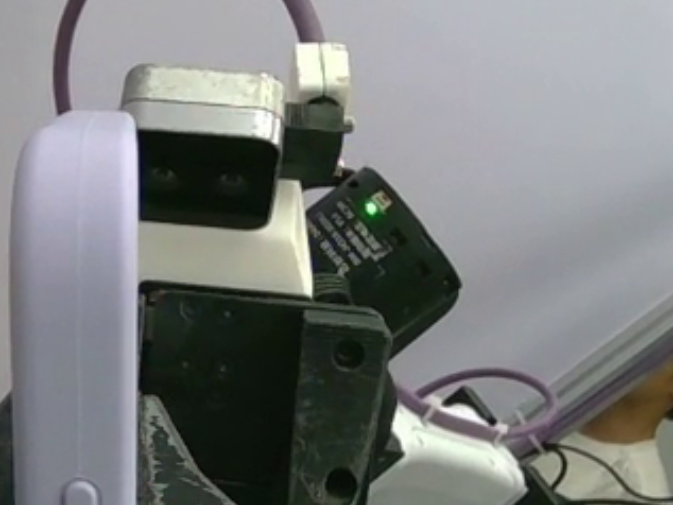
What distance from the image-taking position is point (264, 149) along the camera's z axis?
225 mm

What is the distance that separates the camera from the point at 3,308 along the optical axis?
2.452ft

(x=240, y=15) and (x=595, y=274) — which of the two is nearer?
(x=240, y=15)

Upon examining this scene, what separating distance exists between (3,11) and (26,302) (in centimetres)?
65.3

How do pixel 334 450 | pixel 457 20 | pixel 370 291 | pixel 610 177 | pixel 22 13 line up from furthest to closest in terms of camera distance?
pixel 610 177 → pixel 457 20 → pixel 22 13 → pixel 370 291 → pixel 334 450

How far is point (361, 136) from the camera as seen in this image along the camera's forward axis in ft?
2.484

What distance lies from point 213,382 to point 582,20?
609 millimetres

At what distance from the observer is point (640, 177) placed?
81.4 centimetres

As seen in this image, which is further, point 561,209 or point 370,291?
point 561,209

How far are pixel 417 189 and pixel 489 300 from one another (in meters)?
0.122

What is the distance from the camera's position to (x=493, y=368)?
0.846m

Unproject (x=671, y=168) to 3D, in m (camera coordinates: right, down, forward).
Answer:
(0.265, -0.068, 0.817)

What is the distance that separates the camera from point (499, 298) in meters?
0.829

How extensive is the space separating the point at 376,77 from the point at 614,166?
0.212m

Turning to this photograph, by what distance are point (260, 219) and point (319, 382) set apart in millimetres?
48

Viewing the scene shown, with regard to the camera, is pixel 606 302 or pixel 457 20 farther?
pixel 606 302

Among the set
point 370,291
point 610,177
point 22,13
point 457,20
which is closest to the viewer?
point 370,291

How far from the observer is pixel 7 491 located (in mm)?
95

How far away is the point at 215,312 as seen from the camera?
236 mm

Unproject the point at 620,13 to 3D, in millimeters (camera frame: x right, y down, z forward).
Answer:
(213, -184, 767)

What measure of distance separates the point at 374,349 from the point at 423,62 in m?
0.545

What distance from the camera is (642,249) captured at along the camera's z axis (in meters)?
0.837

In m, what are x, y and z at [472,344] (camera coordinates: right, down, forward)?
(0.113, 0.081, 0.840)
